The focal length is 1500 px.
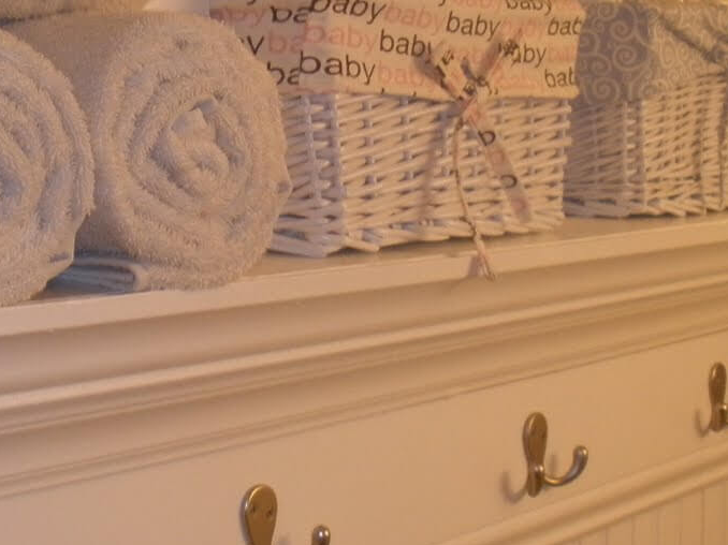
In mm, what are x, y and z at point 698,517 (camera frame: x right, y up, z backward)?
(291, -214, -1336)

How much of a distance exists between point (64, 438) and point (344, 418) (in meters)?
0.22

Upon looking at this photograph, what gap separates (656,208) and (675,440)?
0.22 m

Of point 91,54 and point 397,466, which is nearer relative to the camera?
point 91,54

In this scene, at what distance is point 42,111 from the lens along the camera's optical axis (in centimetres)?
59

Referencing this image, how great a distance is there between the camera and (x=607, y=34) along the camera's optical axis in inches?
44.4

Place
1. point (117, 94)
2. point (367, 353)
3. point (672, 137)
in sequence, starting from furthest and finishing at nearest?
point (672, 137)
point (367, 353)
point (117, 94)

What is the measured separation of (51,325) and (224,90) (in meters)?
0.14

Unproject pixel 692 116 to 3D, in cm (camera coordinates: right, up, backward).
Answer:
(25, 12, -119)

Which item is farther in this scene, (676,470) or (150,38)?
(676,470)

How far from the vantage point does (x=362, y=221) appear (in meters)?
0.87

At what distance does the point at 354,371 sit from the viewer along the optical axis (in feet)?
2.87

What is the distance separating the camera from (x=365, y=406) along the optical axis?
903mm

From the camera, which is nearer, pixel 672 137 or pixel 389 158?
pixel 389 158

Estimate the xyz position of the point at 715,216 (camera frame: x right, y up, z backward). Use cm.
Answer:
(27, 4, -119)

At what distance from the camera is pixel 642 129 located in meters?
1.13

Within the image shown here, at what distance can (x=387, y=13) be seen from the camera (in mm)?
859

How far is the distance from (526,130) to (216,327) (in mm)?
346

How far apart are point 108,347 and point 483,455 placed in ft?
1.35

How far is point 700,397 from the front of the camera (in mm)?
1282

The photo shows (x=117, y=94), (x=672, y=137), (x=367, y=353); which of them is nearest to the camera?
(x=117, y=94)

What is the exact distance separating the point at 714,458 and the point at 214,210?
29.9 inches

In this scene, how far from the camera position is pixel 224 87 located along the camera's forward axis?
67 centimetres
